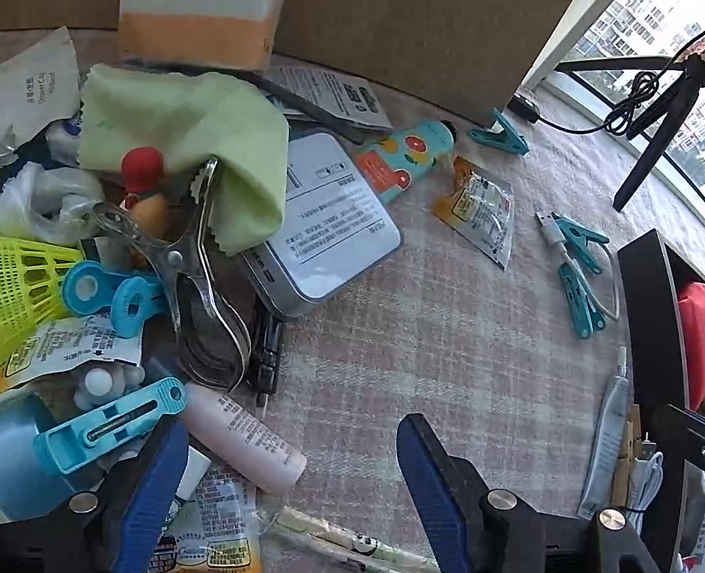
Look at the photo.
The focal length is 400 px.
Compared with the point at column 360, row 560, is the point at column 296, row 111 farther from the camera? True or false?
=> True
At what distance from the camera does the point at column 230, row 250 appear, in centimetres? A rough figure will do.
=> 14 cm.
Measure how much further back the point at column 439, row 267 is relative to the point at column 78, row 302. In centimetres, please. A rough figure will do.
=> My estimate is 10 cm.
